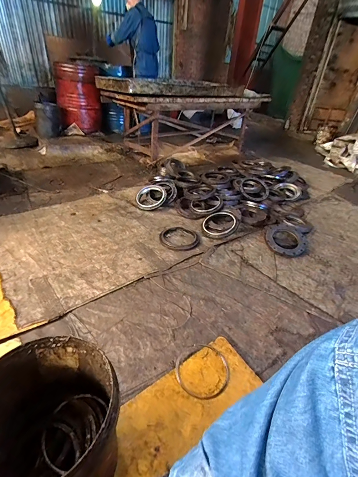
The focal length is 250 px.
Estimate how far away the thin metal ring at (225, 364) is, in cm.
85.5
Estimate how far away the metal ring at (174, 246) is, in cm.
136.5
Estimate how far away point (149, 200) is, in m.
1.57
